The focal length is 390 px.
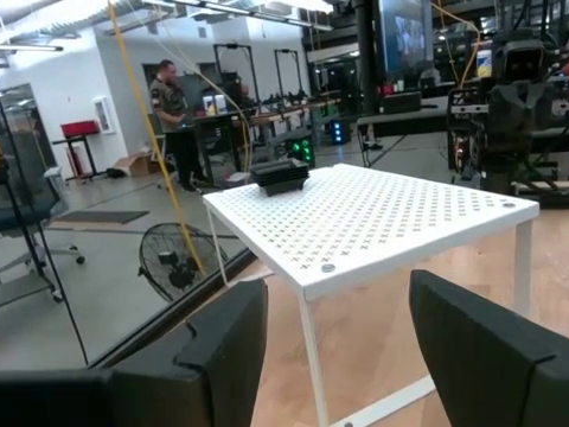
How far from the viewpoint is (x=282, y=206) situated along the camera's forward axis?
0.402 meters

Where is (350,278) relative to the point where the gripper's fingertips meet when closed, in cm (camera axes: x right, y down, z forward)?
(2.7, 2.0, 13.1)

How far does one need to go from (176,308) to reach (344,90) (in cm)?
377.4

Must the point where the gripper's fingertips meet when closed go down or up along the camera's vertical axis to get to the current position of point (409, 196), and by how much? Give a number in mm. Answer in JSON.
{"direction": "up", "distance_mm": 37}

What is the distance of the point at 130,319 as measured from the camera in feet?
6.957

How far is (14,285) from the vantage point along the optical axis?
9.063 ft

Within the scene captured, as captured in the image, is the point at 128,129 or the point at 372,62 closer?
the point at 372,62

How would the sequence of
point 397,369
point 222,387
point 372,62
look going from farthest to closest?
point 372,62 → point 397,369 → point 222,387

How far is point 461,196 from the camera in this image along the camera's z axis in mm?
347

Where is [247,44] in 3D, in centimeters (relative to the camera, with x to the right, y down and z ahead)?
(-38.5, -175.7, 401.8)

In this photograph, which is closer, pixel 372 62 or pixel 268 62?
pixel 372 62

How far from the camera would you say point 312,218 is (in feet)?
1.149

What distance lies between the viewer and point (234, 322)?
0.075 meters

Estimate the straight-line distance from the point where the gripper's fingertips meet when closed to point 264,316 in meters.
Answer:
0.023

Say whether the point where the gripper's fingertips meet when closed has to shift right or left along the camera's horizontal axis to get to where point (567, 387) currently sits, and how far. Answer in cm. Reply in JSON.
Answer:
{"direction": "right", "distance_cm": 2.3}

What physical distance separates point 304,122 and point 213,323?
153.42 inches

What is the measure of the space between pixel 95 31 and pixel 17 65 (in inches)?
34.70

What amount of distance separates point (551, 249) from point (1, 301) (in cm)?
302.6

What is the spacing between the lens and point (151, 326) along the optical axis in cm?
46.5

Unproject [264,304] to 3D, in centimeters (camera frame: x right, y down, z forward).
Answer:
(-0.5, 2.3, 9.8)

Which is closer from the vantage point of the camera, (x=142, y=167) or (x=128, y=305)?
(x=128, y=305)

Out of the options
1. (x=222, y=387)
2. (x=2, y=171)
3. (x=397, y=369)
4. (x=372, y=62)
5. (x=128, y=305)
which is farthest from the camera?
(x=128, y=305)

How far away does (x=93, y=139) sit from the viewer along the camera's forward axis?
14.348 feet

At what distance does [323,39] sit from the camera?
3982mm

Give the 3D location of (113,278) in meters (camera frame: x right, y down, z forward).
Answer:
(-1.170, 0.443, 2.661)

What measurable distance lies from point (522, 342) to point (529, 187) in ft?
2.429

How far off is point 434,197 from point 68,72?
4778mm
